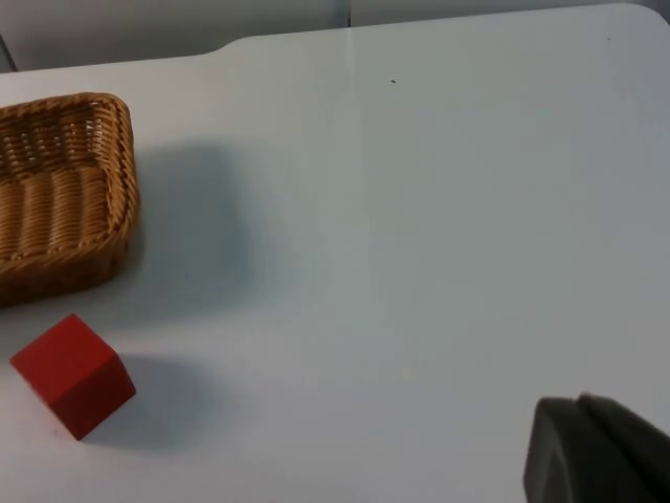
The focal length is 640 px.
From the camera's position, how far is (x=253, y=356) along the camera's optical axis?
0.457 meters

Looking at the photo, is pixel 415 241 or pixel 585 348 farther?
pixel 415 241

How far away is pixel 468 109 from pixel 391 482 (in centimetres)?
39.1

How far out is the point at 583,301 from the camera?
0.475m

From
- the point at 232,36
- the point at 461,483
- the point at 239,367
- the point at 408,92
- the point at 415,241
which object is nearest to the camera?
the point at 461,483

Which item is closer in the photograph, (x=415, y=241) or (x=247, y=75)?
(x=415, y=241)

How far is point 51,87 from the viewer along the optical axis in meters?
0.696

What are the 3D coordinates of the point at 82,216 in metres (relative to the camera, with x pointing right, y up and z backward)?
(-0.213, 0.045, -0.544)

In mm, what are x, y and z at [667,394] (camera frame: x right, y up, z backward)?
(219, -82, -422)

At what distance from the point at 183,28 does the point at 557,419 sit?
75.1cm

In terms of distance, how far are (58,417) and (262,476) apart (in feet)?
0.430

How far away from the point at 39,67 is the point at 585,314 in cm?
68.8

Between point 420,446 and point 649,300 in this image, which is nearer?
point 420,446

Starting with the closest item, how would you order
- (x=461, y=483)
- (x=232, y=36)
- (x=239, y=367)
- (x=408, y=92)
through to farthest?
(x=461, y=483) → (x=239, y=367) → (x=408, y=92) → (x=232, y=36)

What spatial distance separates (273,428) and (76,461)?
0.415ft

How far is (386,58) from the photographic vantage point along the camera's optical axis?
0.703 m

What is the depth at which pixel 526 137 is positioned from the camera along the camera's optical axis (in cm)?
60.2

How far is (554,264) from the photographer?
0.500 metres

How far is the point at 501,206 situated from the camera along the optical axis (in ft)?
1.784

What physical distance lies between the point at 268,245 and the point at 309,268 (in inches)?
1.73

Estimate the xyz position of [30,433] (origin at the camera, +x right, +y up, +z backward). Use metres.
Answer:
(-0.201, -0.108, -0.427)

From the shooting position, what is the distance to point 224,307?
0.488m

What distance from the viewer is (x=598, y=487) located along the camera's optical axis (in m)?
0.086
